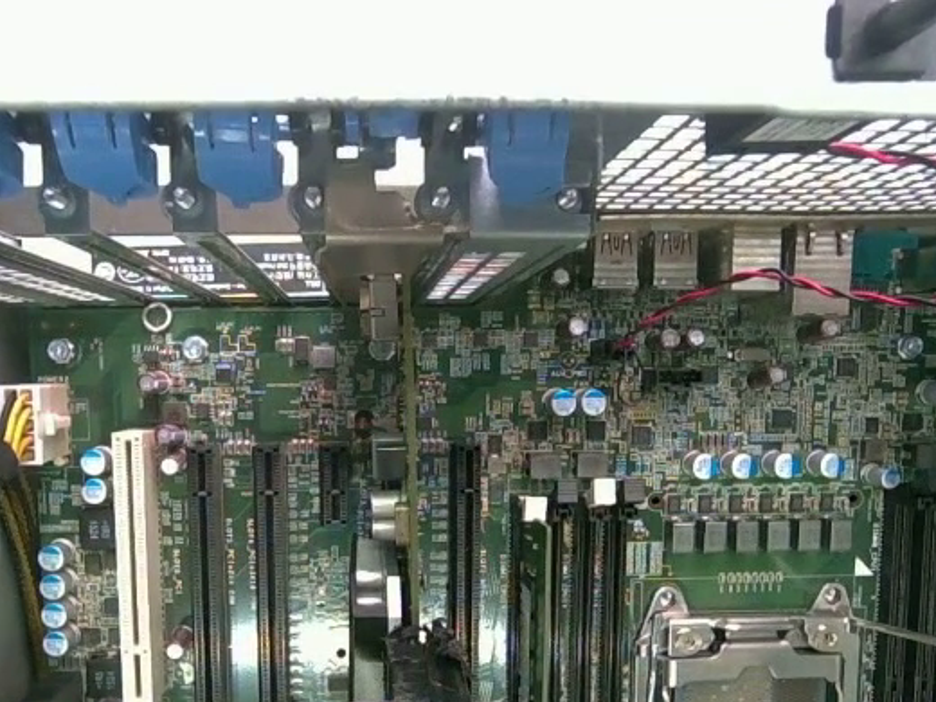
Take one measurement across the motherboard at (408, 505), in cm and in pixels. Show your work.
Physical size ~ 27.5 cm
Edge pixels: (41, 492), (888, 524)
Size in pixels = sqrt((888 - 41)**2 + (524 - 492)**2) = 848 px
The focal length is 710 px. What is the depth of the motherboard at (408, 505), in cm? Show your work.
Depth = focal length * physical size / size in pixels = 710 * 27.5 / 848 = 23.0 cm
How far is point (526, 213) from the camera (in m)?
0.114
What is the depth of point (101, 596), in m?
0.226
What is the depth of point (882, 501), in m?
0.231
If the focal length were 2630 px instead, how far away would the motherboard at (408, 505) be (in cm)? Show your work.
Depth = focal length * physical size / size in pixels = 2630 * 27.5 / 848 = 85.3 cm
